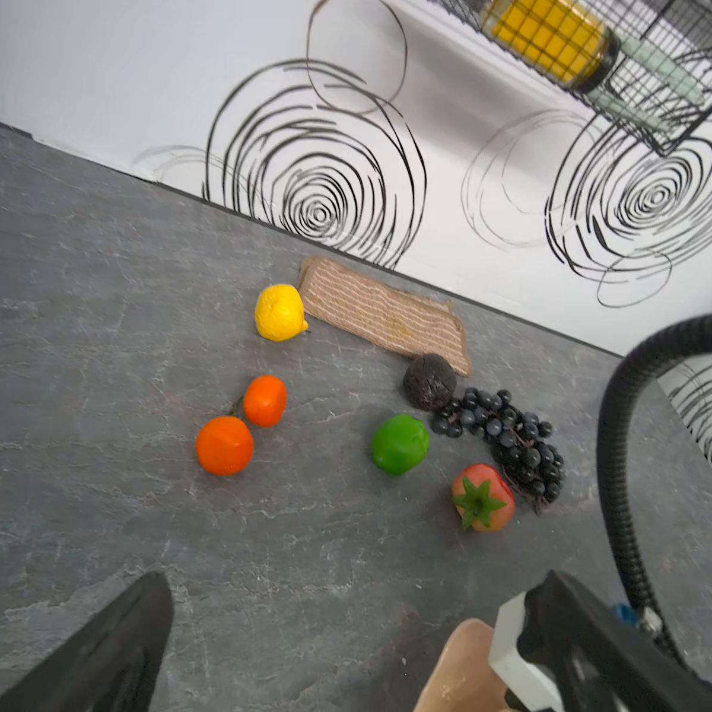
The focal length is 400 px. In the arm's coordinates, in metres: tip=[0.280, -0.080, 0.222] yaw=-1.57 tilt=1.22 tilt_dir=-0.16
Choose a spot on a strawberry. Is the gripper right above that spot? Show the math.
Strawberry: at (481, 496)
Spot straight below the gripper: (205, 684)
Gap right in the image ≈ 0.210 m
Gap up in the image ≈ 0.131 m
Image right, in the arm's axes = (cos(yaw), sin(yaw)) = (cos(-1.57), sin(-1.57)) = (0.001, -1.000)
Image up, in the arm's axes = (-sin(yaw), cos(yaw)) = (1.000, 0.001)
Move = gap right * image right + gap up * image up = 0.210 * (0.001, -1.000) + 0.131 * (1.000, 0.001) = (0.131, -0.210) m
Target = tip + move = (0.280, -0.080) + (0.131, -0.210) = (0.411, -0.290) m
Length of the move = sqrt(0.131^2 + (-0.210)^2) = 0.248 m
Lined up (within 0.02 m)? 0.248 >= 0.02, so no
